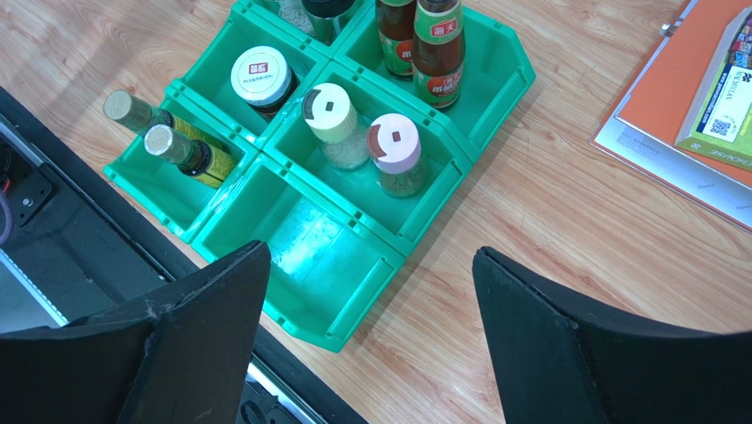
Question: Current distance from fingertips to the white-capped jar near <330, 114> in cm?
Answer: 23.1 cm.

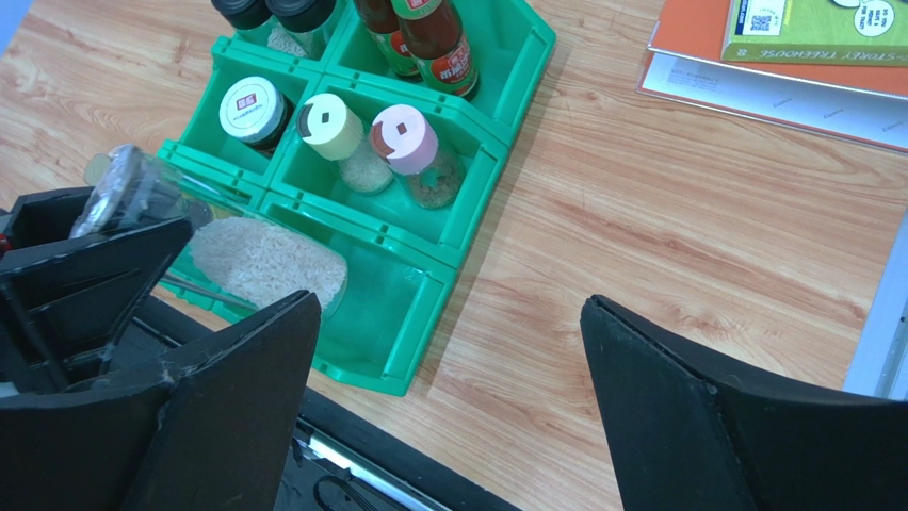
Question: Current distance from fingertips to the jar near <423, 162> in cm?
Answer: 24.0 cm.

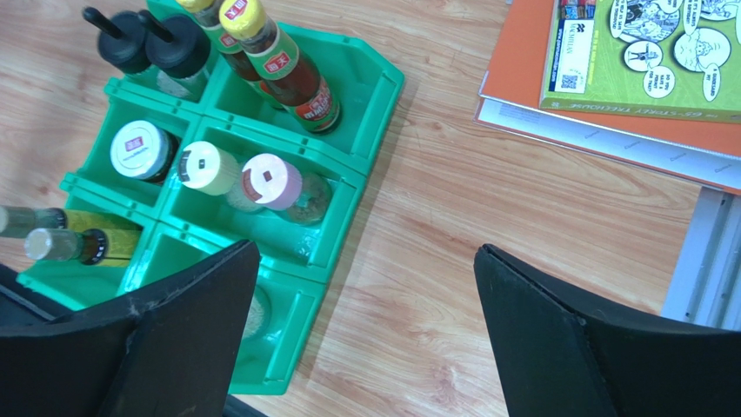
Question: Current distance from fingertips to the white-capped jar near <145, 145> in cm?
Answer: 33.3 cm.

